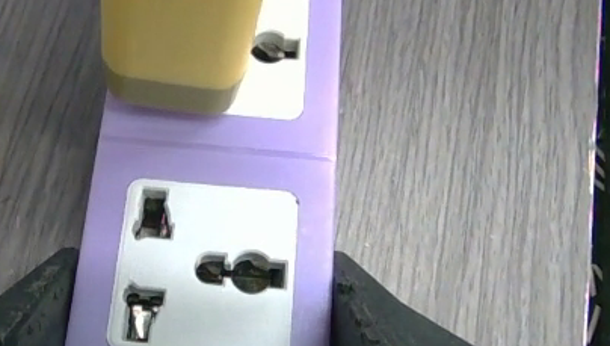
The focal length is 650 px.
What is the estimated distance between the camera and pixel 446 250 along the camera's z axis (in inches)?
6.61

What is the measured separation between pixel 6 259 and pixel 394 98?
107mm

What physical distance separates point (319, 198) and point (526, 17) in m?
0.104

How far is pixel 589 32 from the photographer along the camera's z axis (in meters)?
0.202

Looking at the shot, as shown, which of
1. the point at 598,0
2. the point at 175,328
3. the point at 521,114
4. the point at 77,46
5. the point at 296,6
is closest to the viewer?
the point at 175,328

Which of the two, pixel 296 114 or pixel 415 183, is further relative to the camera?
pixel 415 183

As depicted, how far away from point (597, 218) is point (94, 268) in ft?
0.432

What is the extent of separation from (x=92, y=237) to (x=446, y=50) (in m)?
0.115

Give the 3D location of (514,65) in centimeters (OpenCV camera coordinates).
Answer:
(5.7, -3.0, 19.2)

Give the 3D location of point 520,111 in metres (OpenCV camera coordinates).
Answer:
(0.057, -0.017, 0.187)

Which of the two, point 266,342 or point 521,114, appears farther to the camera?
point 521,114

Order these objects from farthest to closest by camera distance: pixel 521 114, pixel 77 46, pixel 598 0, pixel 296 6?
pixel 598 0
pixel 521 114
pixel 77 46
pixel 296 6

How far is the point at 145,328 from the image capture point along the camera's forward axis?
115 mm

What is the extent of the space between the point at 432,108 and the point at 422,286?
0.160 ft

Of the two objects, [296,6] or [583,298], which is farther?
[583,298]

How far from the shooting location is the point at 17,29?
16.5 centimetres

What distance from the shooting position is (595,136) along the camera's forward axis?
0.190m

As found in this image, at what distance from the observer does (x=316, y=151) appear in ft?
0.439

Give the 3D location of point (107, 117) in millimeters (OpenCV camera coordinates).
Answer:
(-40, -11, 128)

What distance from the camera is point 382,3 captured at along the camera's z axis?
0.191 meters

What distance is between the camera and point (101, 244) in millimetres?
119

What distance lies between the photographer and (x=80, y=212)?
0.151m
